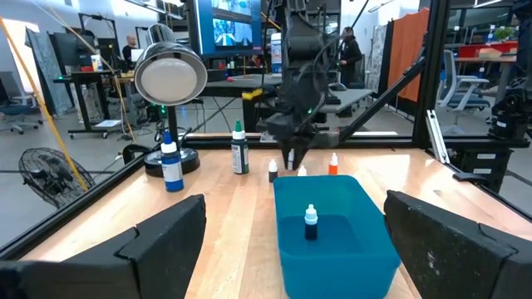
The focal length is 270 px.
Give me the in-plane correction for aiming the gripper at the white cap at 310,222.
1.9 inches to the right and 6.6 inches down
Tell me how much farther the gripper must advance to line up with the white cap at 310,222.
about 9.0 inches
